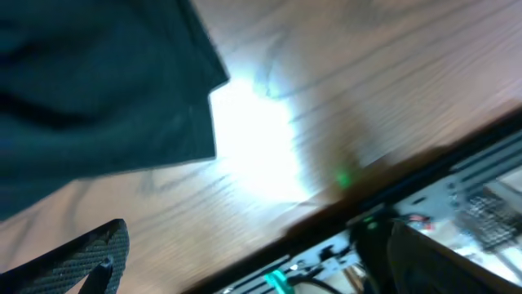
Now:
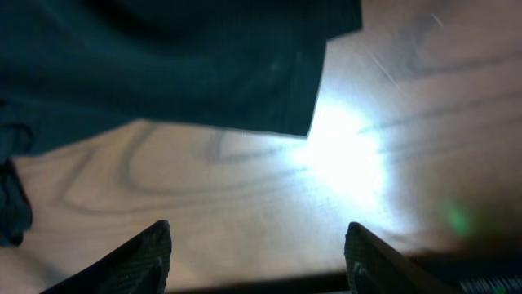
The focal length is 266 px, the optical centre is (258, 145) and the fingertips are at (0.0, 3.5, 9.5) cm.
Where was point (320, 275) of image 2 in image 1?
[261, 248]
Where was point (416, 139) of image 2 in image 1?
[305, 129]
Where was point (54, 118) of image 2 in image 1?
out of view
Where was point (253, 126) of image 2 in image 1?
[172, 160]
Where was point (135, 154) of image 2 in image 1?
[78, 208]
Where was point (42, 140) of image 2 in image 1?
out of view
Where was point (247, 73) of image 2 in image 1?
[157, 126]
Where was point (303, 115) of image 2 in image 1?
[207, 144]
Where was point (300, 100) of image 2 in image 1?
[202, 134]
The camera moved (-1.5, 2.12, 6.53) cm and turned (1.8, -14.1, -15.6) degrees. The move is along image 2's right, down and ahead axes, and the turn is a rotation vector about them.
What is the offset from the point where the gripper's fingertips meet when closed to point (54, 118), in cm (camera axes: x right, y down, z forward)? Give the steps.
Match in image 1: out of view, so can't triangulate
Depth by eye ≈ 21.2 cm
Right of the camera ≈ -16.5 cm
Down from the camera ≈ -2.2 cm
Offset = (right, down, depth) - fingertips = (-16.5, -2.2, 21.2) - (0.0, 3.5, 9.5) = (-16.5, -5.7, 11.7) cm
Would the fingertips close on that exact spot? no
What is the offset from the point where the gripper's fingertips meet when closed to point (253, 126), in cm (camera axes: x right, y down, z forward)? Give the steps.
Match in image 1: (172, 160)
Lens distortion: small
Without the rotation = (172, 160) rotated by (-1.8, 14.1, 15.6) degrees = (238, 153)
Disparity in y = 153 - 126 = 27 px
Pixels from centre = 153 - 145 = 8 px
Depth = (focal length · move down - pixels from centre · move ahead) / disparity = (266 · 2.12 - 8 · 6.53) / 27 = (563.92 - 52.24) / 27 = 511.68 / 27 = 19.0 cm
Right of the camera = (x - centre x) · depth / focal length = (253 - 258) · 19.0 / 266 = -0.4 cm
Down from the camera = (y - centre y) · depth / focal length = (126 - 145) · 19.0 / 266 = -1.4 cm
Offset = (right, down, depth) - fingertips = (-0.4, -1.4, 19.0) - (0.0, 3.5, 9.5) = (-0.4, -4.9, 9.5) cm
Would the fingertips close on that exact spot? no
